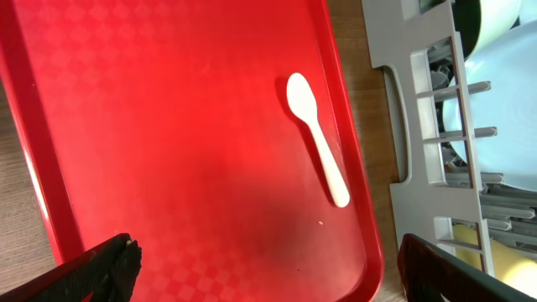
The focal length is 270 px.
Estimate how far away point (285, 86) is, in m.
0.298
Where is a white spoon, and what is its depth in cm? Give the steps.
Pixel: (300, 99)
Endpoints: (292, 75), (339, 206)
Apparent size = √((339 − 292)² + (206 − 75)²) = 139 px
Actual size ≈ 15.6 cm
Distance = focal length × actual size / apparent size = 270 × 15.6 / 139 = 30.3 cm
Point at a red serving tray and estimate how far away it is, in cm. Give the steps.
Pixel: (172, 158)
Endpoints: (24, 150), (358, 150)
Apparent size = 358 − 24 = 334 px
Actual size ≈ 30.6 cm
Distance = focal length × actual size / apparent size = 270 × 30.6 / 334 = 24.7 cm
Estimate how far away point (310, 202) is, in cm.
30.3
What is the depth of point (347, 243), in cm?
32.0
